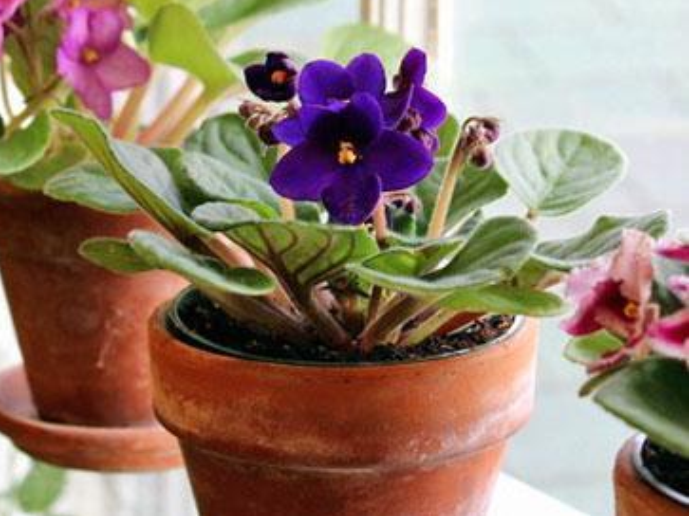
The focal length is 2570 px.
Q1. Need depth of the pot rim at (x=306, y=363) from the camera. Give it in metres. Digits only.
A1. 0.76

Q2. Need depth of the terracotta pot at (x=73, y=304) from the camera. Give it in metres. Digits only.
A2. 0.94

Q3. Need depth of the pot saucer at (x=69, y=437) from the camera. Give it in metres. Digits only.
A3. 0.95

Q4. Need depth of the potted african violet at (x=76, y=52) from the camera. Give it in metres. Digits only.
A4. 0.92

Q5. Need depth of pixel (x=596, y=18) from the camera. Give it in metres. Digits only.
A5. 0.98

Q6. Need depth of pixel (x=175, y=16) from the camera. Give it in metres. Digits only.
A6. 0.91

